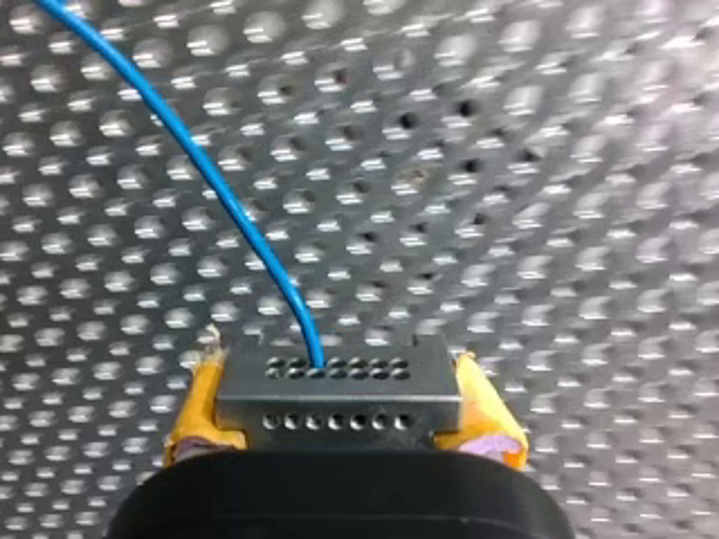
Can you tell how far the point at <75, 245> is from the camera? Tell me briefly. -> Maybe 26.5 cm.
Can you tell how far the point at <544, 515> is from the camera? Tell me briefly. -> Maybe 8.0 cm.
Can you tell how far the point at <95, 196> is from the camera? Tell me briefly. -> Maybe 25.5 cm.
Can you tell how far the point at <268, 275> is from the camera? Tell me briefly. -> Maybe 26.2 cm.
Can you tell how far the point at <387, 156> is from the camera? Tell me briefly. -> Maybe 24.0 cm.
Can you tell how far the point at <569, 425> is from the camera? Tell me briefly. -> Maybe 27.8 cm.
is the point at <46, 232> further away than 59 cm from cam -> no
